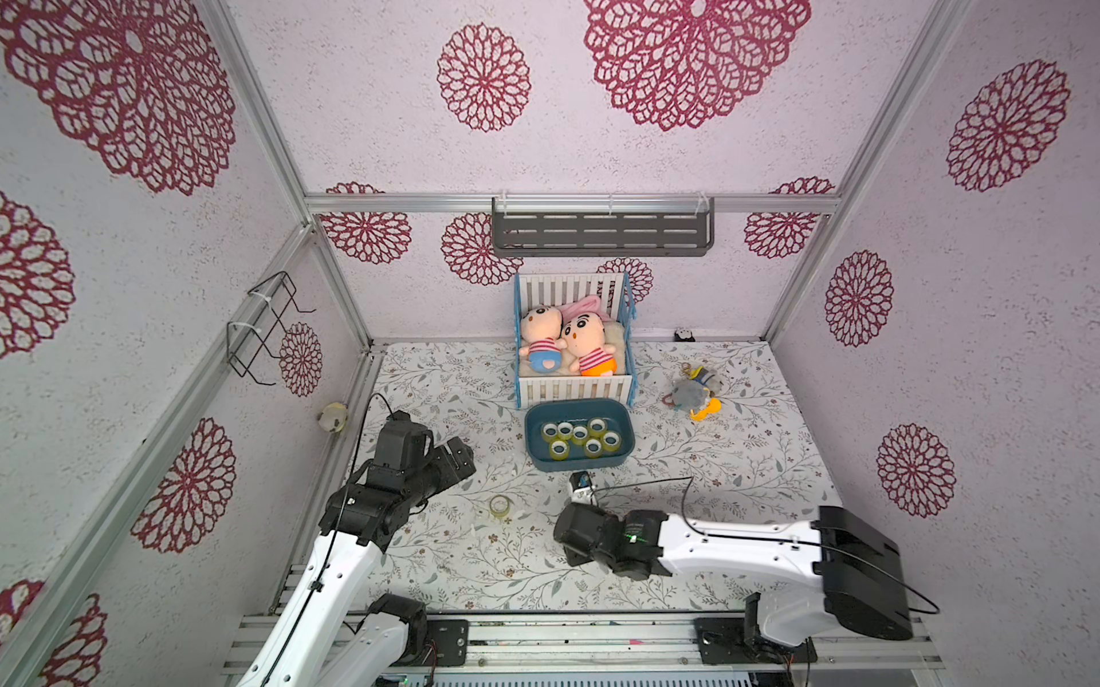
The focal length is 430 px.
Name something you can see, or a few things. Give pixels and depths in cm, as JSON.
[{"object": "plush doll orange shorts", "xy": [584, 338], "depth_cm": 104.2}, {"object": "small yellow white plush ball", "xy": [334, 415], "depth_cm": 104.7}, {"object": "plush doll blue shorts", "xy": [542, 329], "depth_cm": 107.8}]
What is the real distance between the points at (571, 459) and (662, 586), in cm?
32.4
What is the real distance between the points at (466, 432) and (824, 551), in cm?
77.9
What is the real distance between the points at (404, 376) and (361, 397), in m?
0.121
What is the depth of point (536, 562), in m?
0.850
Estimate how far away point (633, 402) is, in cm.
109.1
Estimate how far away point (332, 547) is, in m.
0.455
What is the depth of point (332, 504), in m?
0.505
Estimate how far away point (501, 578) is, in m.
0.832
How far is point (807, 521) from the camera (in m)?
0.465
